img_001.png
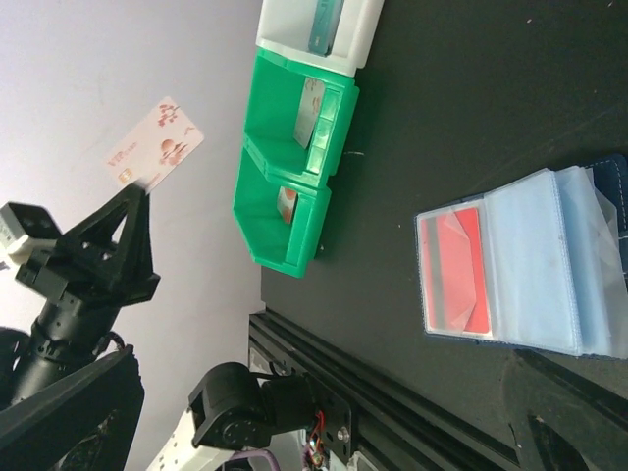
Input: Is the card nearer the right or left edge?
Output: left
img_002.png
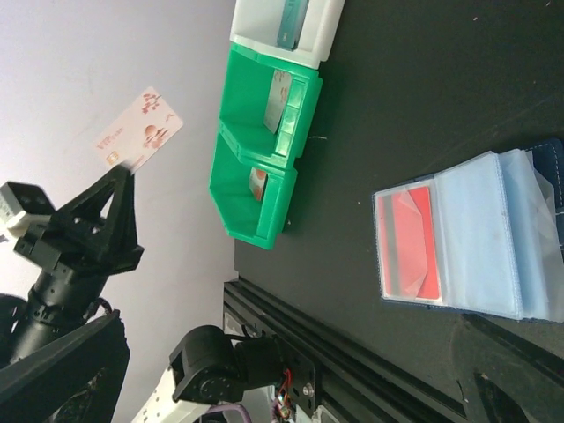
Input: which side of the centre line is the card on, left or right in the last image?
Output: left
